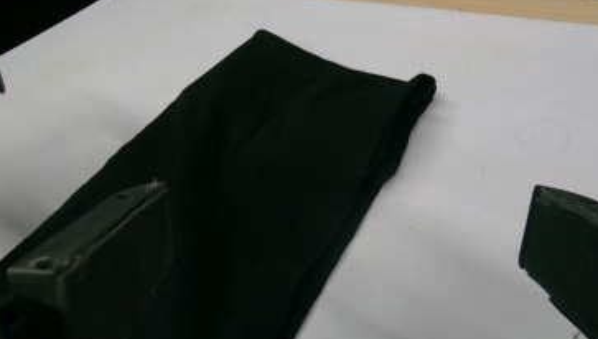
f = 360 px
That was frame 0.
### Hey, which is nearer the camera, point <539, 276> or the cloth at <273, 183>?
point <539, 276>

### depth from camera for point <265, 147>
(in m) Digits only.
0.263

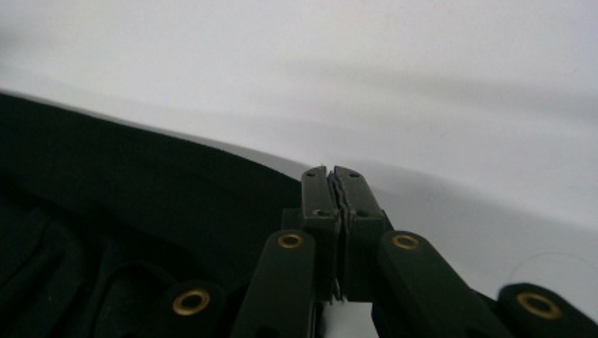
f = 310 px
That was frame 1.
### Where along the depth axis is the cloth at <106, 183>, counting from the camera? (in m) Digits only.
0.184

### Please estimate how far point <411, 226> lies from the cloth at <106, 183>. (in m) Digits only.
0.173

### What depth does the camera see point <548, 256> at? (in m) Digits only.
0.111

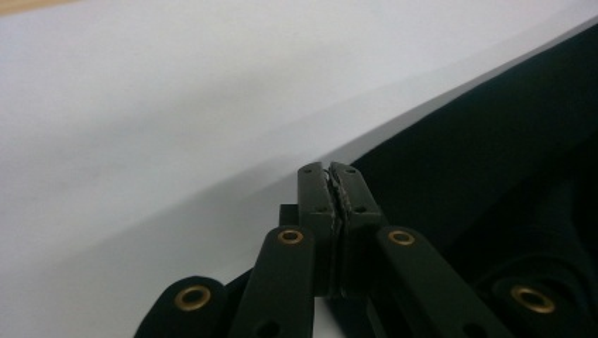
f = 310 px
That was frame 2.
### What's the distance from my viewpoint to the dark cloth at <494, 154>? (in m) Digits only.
0.161

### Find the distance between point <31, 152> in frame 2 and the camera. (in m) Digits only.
0.125

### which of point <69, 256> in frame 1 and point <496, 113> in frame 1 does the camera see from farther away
point <69, 256> in frame 1

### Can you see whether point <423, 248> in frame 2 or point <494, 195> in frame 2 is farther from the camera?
point <494, 195> in frame 2

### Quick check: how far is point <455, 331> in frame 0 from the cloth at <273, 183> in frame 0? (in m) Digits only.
0.134

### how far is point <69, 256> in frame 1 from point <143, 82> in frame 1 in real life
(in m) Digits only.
0.117

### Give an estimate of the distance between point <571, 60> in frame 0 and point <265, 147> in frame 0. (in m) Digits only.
0.238

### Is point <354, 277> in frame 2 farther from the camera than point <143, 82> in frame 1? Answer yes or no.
no

